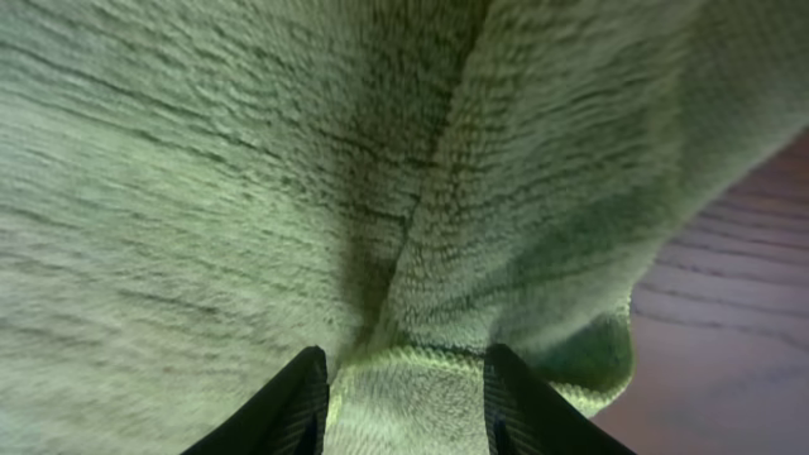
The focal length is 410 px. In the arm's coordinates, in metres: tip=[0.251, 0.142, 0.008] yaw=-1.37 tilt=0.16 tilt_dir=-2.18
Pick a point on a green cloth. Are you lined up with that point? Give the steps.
Green cloth: pixel (386, 181)
Going straight down, the gripper lands at: (395, 336)
Error right in the picture ≈ -0.002 m
Error up in the picture ≈ 0.041 m
Picture right, in the arm's axes = (cos(yaw), sin(yaw)) = (cos(-1.37), sin(-1.37)) = (0.199, -0.980)
Picture up, in the arm's axes = (-sin(yaw), cos(yaw)) = (0.980, 0.199)
Move = error right · picture right + error up · picture up = -0.002 · (0.199, -0.980) + 0.041 · (0.980, 0.199) = (0.040, 0.010) m
Target = tip + move = (0.251, 0.142) + (0.040, 0.010) = (0.291, 0.152) m
Distance to move = √(0.040² + 0.010²) = 0.041 m
Lined up (within 0.02 m)? 0.041 ≥ 0.02, so no
